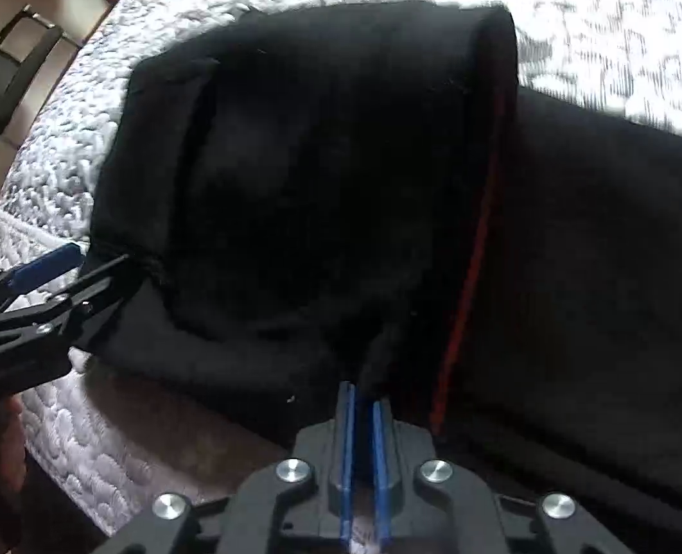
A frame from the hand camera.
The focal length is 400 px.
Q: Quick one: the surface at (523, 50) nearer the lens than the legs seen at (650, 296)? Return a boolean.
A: false
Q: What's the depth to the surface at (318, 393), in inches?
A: 5.2 inches
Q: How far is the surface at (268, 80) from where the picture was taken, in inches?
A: 5.4 inches
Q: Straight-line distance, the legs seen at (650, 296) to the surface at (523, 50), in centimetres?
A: 14.6 centimetres
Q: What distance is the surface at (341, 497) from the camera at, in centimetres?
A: 7.1 centimetres
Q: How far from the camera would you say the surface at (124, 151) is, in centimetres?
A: 17.6 centimetres
